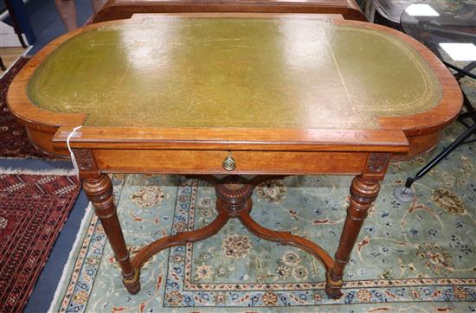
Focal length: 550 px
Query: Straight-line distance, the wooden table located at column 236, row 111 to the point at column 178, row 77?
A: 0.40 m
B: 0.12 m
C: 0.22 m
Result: C
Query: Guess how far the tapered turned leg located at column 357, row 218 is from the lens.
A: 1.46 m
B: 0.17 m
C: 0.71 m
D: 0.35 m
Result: A
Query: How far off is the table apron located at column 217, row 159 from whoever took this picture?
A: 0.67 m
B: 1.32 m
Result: B
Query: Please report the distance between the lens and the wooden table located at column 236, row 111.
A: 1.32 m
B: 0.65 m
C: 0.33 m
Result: A
